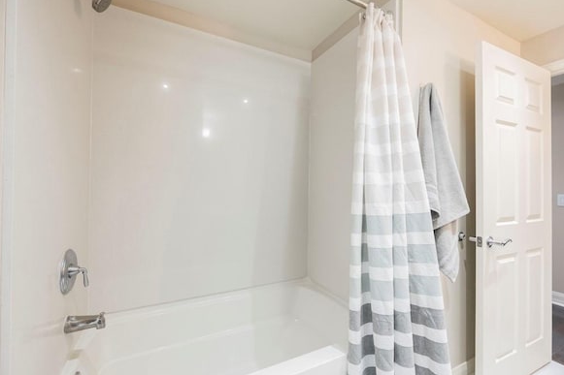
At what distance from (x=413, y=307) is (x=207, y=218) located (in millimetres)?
1198

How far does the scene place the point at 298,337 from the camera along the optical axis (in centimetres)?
163

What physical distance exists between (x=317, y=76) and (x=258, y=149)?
0.72 m

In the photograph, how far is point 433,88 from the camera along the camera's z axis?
126 centimetres

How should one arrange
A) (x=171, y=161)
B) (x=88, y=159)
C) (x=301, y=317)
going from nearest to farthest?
(x=88, y=159) → (x=171, y=161) → (x=301, y=317)

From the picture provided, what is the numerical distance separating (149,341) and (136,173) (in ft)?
3.13

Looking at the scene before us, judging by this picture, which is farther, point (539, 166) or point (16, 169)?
point (539, 166)

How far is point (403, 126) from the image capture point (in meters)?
1.08

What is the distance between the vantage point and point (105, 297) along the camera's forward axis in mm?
1299

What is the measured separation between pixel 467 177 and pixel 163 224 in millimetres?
1849

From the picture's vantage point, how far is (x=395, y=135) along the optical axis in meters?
1.07

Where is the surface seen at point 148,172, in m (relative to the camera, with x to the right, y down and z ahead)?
(-0.79, -0.09, 1.39)

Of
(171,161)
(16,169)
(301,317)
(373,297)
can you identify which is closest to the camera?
(16,169)

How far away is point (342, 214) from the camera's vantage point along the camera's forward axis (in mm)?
1571

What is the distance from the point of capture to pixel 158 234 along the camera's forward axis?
56.1 inches

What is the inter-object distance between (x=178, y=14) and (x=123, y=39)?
376 mm

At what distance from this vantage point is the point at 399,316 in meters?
1.02

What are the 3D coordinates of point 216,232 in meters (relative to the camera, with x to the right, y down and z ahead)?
(-0.43, 0.29, 1.59)

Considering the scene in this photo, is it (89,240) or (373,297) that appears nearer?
(373,297)

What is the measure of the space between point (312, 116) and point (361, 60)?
2.53 ft

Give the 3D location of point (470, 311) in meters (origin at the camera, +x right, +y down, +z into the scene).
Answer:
(1.14, 0.75, 1.53)

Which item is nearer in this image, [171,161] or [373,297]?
[373,297]

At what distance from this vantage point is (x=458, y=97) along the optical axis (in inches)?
57.7
